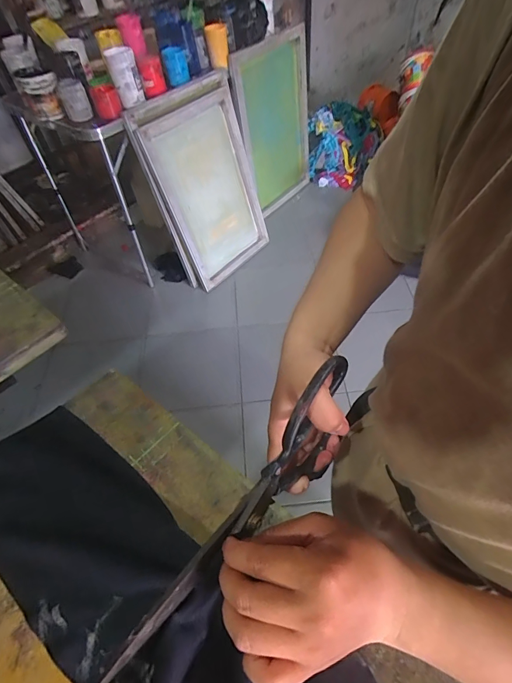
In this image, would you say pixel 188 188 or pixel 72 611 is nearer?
pixel 72 611

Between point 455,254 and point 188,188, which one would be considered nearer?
point 455,254

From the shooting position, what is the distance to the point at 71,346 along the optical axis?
1.496 meters

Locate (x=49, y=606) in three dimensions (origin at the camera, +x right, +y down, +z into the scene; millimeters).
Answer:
(-137, 177, 234)

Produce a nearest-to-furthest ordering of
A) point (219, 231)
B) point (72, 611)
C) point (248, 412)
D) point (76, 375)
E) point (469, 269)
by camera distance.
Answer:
point (469, 269) < point (72, 611) < point (248, 412) < point (76, 375) < point (219, 231)

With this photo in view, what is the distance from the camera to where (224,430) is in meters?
1.240

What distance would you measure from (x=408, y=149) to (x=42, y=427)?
369mm

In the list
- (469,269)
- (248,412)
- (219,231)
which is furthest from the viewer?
(219,231)

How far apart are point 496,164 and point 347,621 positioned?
0.236 m

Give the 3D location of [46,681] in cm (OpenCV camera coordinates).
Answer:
(-12.7, 20.7, 20.9)

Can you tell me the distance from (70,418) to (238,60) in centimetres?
182.7

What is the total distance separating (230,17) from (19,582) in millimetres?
2115

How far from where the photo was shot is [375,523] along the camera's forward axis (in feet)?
0.962

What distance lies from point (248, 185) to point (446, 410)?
1.935 m

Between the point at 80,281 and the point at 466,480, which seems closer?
the point at 466,480

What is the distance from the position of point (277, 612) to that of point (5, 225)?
2254mm

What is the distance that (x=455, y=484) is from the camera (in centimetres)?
20.0

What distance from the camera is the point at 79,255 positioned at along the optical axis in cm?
196.3

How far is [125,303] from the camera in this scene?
1.740 metres

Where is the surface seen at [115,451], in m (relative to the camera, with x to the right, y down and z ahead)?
(-0.117, 0.094, 0.307)

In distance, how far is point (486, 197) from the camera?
18.1 centimetres

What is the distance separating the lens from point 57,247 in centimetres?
189.0

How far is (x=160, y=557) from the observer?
235 mm
